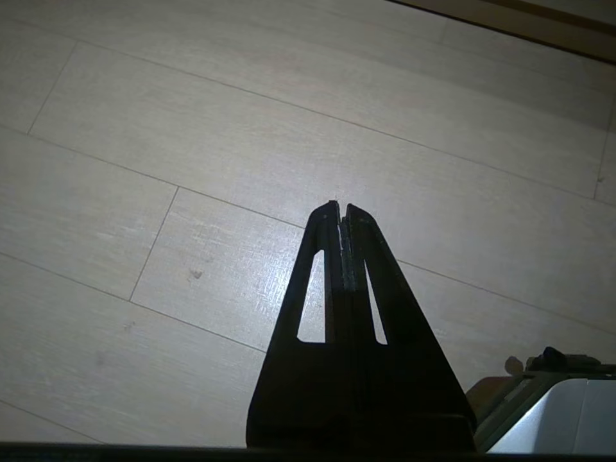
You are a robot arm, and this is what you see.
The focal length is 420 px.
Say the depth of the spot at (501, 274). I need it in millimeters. 647 millimeters
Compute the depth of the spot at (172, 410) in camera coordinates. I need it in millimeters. 609 millimeters
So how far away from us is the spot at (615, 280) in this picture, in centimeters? 64.3 centimeters
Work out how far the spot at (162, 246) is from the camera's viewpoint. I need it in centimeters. 66.3 centimeters
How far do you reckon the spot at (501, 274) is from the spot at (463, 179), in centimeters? 16.3 centimeters
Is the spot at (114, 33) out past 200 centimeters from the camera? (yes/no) No
